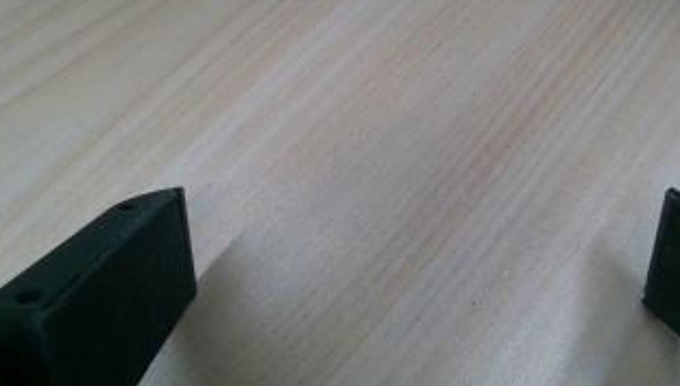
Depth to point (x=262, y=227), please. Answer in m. ~0.107 m
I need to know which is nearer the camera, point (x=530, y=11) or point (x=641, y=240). Point (x=641, y=240)
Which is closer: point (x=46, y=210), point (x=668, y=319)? Point (x=668, y=319)
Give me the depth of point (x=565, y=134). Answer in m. ~0.110 m
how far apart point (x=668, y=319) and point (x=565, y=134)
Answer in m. ~0.048 m
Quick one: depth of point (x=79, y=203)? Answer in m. ~0.113 m
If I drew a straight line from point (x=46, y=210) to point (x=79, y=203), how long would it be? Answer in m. ~0.007 m
